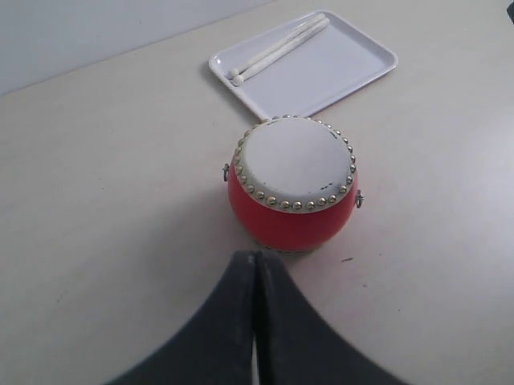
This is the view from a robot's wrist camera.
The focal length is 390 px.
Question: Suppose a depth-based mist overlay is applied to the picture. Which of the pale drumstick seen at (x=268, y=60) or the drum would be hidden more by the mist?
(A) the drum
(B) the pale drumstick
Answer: (B) the pale drumstick

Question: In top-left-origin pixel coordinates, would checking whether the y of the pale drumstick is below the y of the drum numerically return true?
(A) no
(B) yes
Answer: (B) yes

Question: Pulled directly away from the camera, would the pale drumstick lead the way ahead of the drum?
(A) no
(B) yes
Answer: (B) yes

